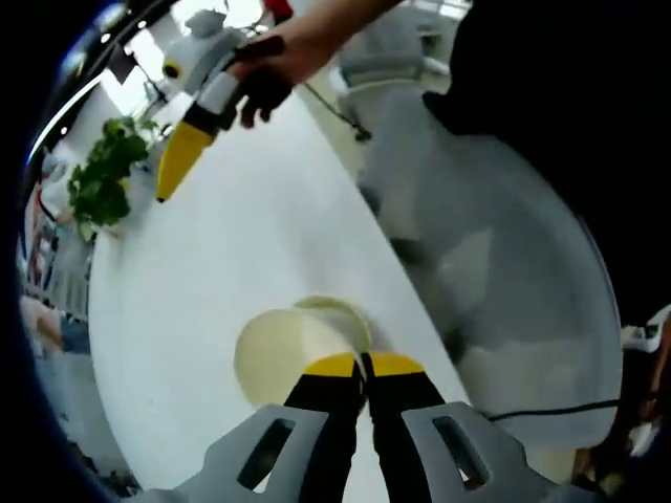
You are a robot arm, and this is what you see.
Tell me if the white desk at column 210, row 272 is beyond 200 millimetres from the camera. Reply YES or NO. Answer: YES
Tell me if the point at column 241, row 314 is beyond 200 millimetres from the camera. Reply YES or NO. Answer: YES
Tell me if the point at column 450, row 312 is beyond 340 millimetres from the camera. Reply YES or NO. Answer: NO
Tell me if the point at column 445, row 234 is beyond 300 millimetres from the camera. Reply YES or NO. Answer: NO
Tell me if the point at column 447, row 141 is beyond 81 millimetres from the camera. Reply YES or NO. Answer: YES
